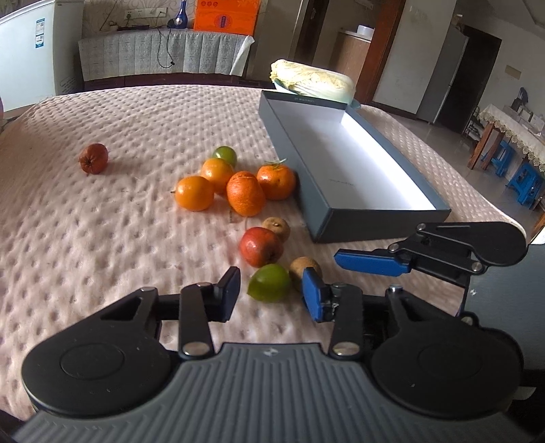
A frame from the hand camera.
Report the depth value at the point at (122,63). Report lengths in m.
about 1.244 metres
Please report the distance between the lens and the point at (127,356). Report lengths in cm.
about 4.9 centimetres
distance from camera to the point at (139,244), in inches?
about 7.1 inches
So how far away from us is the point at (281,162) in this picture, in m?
about 0.302 metres
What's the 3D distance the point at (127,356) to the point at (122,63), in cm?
about 183.9 centimetres
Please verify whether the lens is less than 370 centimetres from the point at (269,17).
yes
